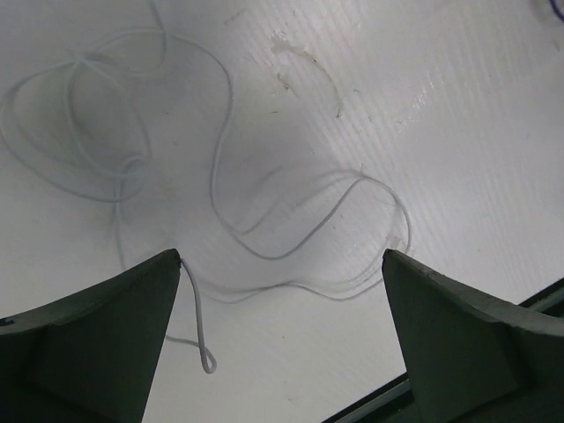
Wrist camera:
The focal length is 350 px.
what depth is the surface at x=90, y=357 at 8.1 centimetres
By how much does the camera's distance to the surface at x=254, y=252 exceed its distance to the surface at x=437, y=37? 3.5 centimetres
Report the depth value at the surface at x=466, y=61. 16.8 centimetres
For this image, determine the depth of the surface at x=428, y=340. 10.4 centimetres
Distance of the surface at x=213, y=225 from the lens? 18.2 centimetres
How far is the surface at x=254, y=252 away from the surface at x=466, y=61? 14.6 centimetres
